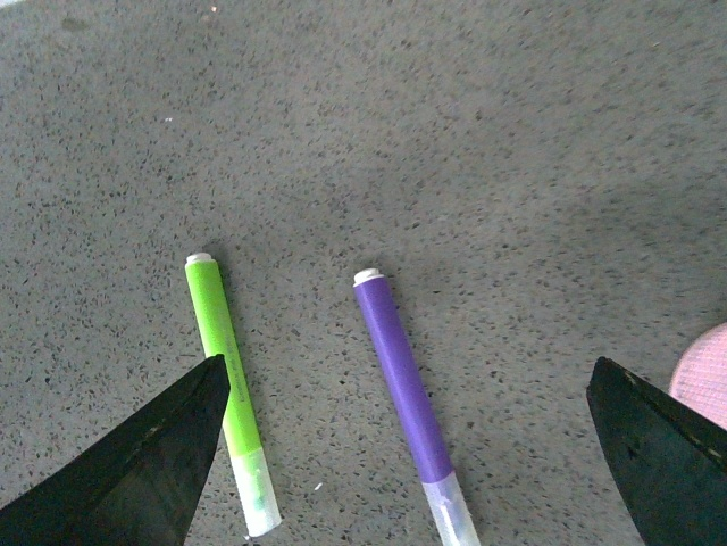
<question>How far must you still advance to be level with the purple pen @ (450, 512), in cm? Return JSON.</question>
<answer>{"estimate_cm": 4}</answer>
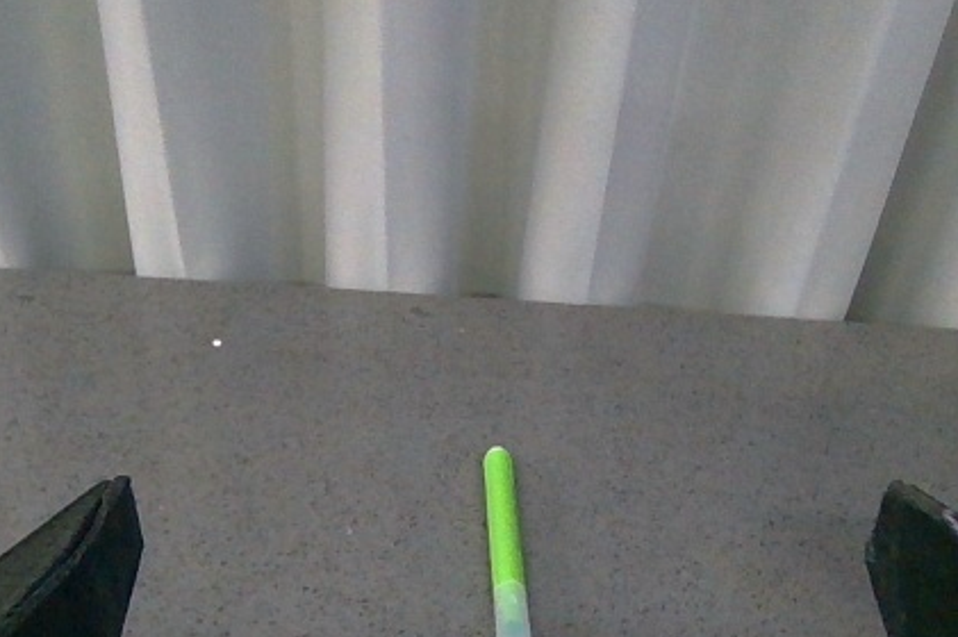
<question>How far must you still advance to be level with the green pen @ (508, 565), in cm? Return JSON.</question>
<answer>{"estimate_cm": 25}</answer>
